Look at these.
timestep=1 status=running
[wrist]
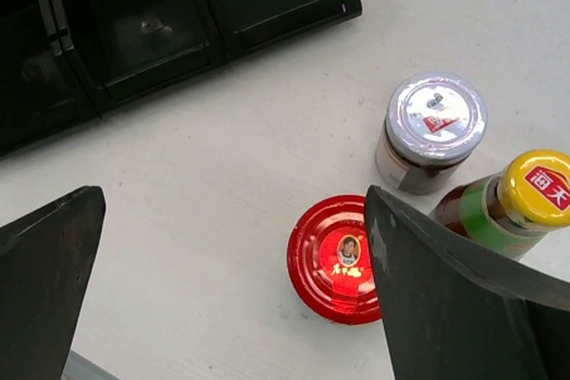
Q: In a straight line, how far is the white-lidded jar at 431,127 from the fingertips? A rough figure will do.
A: 198 mm
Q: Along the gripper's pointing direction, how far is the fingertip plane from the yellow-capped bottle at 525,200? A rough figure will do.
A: 25 mm
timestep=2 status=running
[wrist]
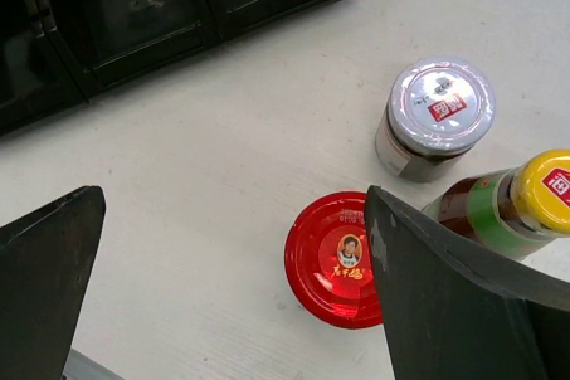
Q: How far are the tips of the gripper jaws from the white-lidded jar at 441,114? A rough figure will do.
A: 187 mm
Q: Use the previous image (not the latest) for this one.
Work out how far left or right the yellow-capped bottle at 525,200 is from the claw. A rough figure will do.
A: 115 mm to the right
